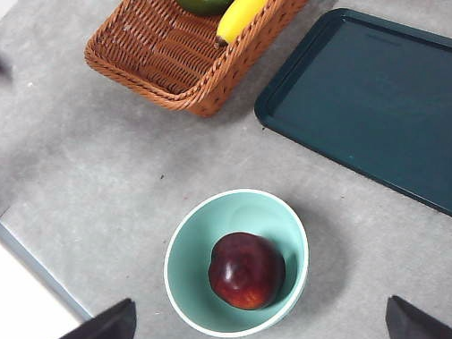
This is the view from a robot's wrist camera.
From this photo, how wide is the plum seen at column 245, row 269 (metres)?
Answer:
~0.061 metres
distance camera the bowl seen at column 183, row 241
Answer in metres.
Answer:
~0.358 metres
